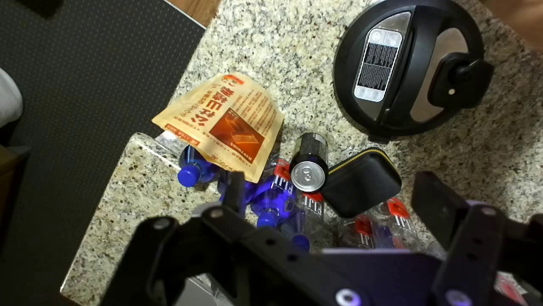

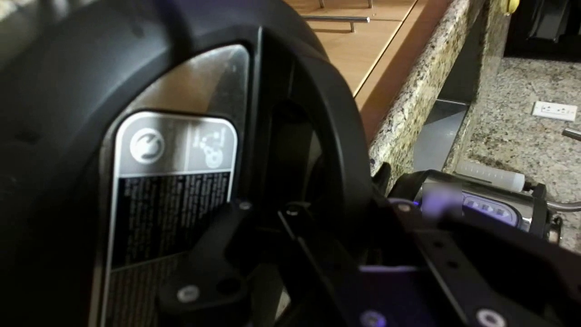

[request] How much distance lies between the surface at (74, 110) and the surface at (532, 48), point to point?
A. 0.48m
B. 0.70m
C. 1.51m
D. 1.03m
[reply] C.
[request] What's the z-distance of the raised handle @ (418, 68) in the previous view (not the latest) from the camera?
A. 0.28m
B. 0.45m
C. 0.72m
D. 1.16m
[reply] B.
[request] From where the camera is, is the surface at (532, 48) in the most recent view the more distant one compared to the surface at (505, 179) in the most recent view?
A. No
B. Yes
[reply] B.
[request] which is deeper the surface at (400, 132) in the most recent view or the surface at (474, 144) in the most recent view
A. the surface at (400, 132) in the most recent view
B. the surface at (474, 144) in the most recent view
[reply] B.
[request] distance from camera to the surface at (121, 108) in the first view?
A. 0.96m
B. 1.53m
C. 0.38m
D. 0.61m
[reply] B.
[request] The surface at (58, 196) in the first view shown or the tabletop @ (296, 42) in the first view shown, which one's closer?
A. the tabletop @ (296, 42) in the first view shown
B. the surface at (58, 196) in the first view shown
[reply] A.
